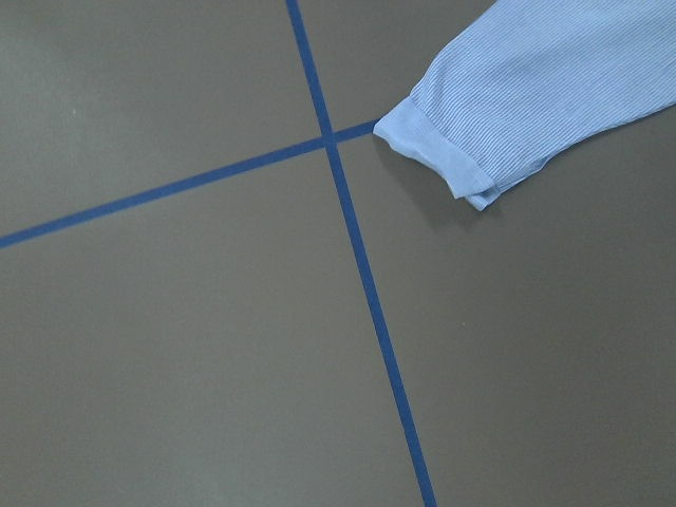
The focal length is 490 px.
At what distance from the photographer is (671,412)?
356 millimetres

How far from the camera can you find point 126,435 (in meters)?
0.404

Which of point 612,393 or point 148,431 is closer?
point 612,393

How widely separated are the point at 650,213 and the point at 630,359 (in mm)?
110

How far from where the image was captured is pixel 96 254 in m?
0.420

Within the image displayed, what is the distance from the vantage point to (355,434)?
38.0cm

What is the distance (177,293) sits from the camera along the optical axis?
0.408 meters

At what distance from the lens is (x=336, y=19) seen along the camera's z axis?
1.349ft

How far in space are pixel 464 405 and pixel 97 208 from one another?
344 mm

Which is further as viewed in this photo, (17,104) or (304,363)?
(17,104)

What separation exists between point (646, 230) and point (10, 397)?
534mm

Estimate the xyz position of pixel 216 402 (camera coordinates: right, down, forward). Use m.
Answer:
(-0.099, 0.119, 0.397)

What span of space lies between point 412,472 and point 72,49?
18.30 inches

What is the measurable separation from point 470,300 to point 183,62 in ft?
1.032

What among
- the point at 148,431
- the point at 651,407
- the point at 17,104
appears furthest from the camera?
the point at 17,104

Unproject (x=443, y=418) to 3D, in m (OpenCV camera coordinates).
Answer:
(0.080, 0.124, 0.374)

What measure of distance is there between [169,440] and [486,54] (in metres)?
0.400

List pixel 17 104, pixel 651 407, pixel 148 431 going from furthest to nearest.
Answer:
pixel 17 104 → pixel 148 431 → pixel 651 407

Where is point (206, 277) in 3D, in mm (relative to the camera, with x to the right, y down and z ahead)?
(-109, 17, 406)

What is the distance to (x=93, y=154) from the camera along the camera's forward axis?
1.408 feet

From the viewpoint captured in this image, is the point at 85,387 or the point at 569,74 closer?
the point at 569,74

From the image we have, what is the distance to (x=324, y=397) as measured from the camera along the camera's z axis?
1.264 ft

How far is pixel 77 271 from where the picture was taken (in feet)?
1.380
